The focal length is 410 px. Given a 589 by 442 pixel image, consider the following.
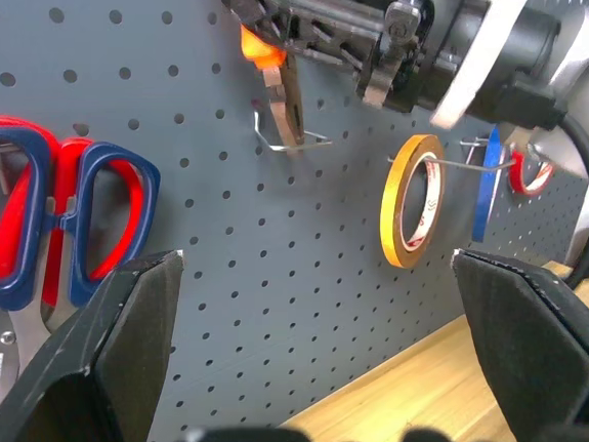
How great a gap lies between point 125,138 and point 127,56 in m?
0.040

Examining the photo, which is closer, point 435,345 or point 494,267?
point 494,267

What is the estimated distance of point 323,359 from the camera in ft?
1.268

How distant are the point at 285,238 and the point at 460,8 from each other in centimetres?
18.9

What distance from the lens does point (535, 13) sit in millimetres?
157

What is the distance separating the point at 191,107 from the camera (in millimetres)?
225

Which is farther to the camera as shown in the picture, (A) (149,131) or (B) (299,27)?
(A) (149,131)

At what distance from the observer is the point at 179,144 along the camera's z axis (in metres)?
0.228

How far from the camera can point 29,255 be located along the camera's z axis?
0.563 ft

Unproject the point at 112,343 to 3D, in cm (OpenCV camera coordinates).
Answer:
(-3.0, 2.0, 6.5)

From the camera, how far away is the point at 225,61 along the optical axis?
0.227 meters

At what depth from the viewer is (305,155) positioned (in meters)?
0.283

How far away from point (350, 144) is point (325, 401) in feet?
0.777

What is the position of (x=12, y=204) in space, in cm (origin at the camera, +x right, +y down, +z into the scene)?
(-12.1, -0.7, 17.0)

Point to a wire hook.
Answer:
(275,148)

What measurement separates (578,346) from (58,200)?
0.192 m

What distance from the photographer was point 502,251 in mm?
527

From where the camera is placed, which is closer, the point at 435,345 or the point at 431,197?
the point at 431,197
